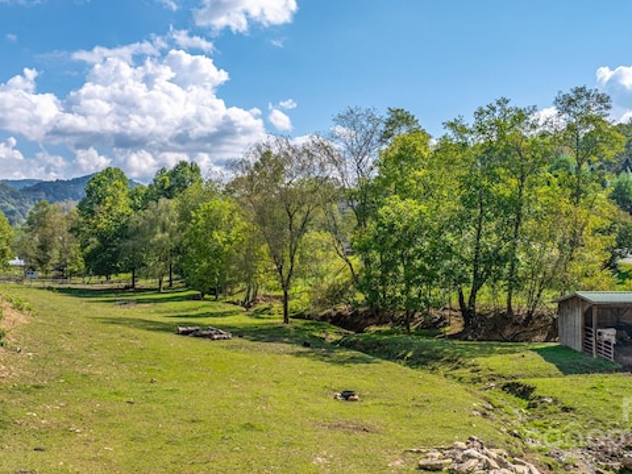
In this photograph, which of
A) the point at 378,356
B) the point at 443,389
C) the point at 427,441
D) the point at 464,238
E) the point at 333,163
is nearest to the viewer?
the point at 427,441

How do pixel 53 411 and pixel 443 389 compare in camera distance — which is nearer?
pixel 53 411

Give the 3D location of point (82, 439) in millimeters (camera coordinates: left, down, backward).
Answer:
(6317, 5473, -14756)

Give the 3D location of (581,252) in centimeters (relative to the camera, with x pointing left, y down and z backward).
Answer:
(-2120, 121, -4194)

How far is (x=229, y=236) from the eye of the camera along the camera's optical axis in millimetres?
65027

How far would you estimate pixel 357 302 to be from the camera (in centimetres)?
4923

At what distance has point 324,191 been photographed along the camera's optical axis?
1936 inches

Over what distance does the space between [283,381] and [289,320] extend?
93.0ft

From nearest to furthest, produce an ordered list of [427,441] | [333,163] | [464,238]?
[427,441] → [464,238] → [333,163]

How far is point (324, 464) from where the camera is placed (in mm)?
14010

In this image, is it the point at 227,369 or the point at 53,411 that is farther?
the point at 227,369

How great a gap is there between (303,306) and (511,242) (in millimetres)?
23181

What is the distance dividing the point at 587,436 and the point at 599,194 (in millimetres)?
33579

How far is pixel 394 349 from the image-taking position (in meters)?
36.7

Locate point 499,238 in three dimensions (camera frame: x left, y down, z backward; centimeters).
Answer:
(-1479, 16, -4251)

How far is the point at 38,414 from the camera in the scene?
1631 cm

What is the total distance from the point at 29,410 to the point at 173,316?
3834 cm

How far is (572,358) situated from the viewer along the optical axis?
2994 centimetres

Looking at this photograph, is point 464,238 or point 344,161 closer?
point 464,238

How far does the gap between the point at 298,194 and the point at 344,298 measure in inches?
492

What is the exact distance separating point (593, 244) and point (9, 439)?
4136 cm

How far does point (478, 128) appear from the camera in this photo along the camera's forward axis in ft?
144

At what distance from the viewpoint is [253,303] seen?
68118 mm
